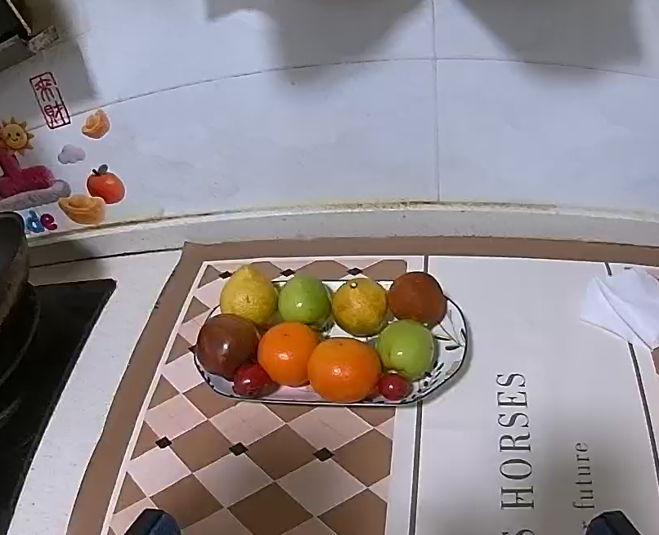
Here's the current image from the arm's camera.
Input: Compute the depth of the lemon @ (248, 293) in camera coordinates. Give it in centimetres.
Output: 50.7 cm
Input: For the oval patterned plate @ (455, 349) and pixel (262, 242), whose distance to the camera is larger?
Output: Pixel (262, 242)
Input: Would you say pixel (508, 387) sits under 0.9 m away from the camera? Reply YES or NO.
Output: YES
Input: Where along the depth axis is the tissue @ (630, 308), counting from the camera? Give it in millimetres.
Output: 474 mm
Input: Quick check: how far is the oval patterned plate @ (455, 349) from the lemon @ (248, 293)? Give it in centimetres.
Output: 21.2 cm
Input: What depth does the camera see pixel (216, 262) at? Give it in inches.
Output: 26.1 in
